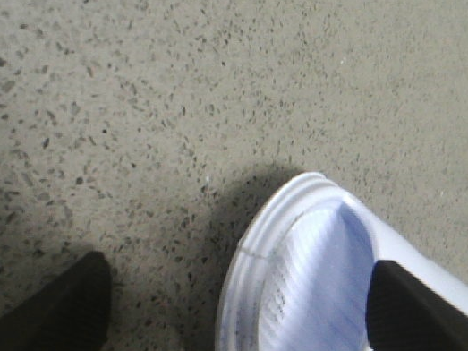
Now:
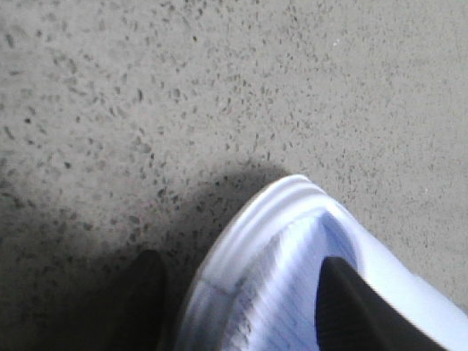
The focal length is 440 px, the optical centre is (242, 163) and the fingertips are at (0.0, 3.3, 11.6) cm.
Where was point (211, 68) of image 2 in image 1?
[237, 86]
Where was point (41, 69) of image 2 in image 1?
[112, 92]
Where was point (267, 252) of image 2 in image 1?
[293, 235]
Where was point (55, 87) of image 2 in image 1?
[123, 105]
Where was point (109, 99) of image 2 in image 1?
[161, 114]
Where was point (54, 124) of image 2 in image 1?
[122, 133]
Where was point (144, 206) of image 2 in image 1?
[191, 199]
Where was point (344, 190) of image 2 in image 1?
[360, 191]
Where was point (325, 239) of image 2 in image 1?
[344, 231]
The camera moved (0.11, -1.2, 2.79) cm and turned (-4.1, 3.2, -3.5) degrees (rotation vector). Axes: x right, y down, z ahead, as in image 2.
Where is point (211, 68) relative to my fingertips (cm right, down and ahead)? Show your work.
Match in image 1: (237, 86)
Lens distortion: small
Without the rotation = (237, 86) rotated by (4.1, -3.2, 3.5) degrees = (218, 52)
Shift in y = 52 - 68 = -16 px
Pixels from centre = 52 - 163 = -111 px
Depth = (focal length · move down - pixels from centre · move ahead) / shift = (440 · (-1.2) - (-111) · 2.79) / (-16) = (-528 - (-309.69)) / (-16) = -218.31 / (-16) = 13.6 cm
Right of the camera = (x - centre x) · depth / focal length = (211 - 242) · 13.6 / 440 = -1.0 cm
Down from the camera = (y - centre y) · depth / focal length = (68 - 163) · 13.6 / 440 = -2.9 cm
Offset = (right, down, depth) - fingertips = (-1.0, -2.9, 13.6) - (0.0, 3.3, 11.6) = (-1.0, -6.2, 2.0) cm
Would the fingertips close on that exact spot? no
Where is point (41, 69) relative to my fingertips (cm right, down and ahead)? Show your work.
Match in image 1: (112, 92)
Lens distortion: small
Without the rotation = (112, 92) rotated by (4.1, -3.2, 3.5) degrees = (88, 49)
Shift in x = 88 - 41 = 47 px
Pixels from centre = 88 - 242 = -154 px
Depth = (focal length · move right - pixels from centre · move ahead) / shift = (440 · 0.11 - (-154) · 2.79) / 47 = (48.4 - (-429.66)) / 47 = 478.06 / 47 = 10.2 cm
Right of the camera = (x - centre x) · depth / focal length = (41 - 242) · 10.2 / 440 = -4.7 cm
Down from the camera = (y - centre y) · depth / focal length = (69 - 163) · 10.2 / 440 = -2.2 cm
Offset = (right, down, depth) - fingertips = (-4.7, -2.2, 10.2) - (0.0, 3.3, 11.6) = (-4.7, -5.5, -1.4) cm
Would the fingertips close on that exact spot? no
